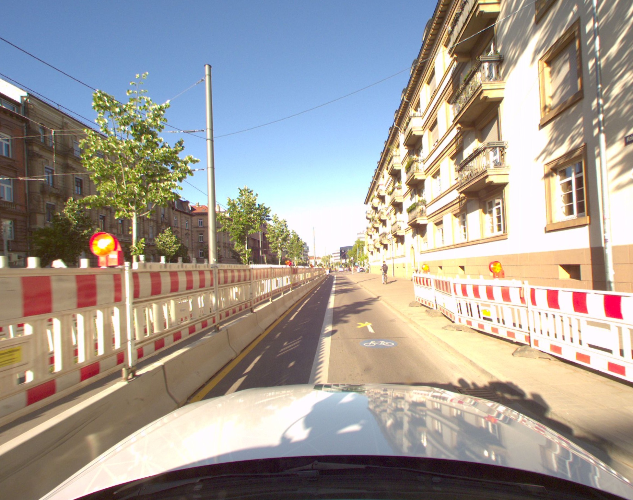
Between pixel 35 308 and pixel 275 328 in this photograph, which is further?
pixel 275 328

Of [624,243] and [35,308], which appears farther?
[624,243]

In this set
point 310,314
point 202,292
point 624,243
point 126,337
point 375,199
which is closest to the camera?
point 126,337

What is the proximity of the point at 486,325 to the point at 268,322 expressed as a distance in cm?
505

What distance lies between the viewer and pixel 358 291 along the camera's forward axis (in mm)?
18150

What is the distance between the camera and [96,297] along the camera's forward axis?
8.82 feet

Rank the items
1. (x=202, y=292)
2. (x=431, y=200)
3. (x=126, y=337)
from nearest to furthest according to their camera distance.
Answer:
(x=126, y=337)
(x=202, y=292)
(x=431, y=200)

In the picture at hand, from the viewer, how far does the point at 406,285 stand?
19684 mm

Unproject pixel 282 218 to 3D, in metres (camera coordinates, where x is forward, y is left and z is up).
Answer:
(27.95, 2.85, 2.67)

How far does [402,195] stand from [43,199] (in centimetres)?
3563

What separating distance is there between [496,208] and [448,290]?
7921 millimetres

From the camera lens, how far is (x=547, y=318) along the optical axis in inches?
258

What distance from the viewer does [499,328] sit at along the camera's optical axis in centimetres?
539

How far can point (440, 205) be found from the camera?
19249 mm

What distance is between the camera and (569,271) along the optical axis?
28.5 feet

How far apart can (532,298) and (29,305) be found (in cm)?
557

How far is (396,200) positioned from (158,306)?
28.7 m

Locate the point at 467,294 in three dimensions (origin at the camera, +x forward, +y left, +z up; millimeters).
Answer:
(6177, -3083, -884)

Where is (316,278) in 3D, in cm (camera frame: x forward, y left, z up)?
(2989, -13, -269)

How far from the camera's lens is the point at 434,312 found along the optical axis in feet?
27.2

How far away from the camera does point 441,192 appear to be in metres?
18.7

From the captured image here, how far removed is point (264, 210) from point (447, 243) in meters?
10.8

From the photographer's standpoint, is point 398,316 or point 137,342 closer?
point 137,342
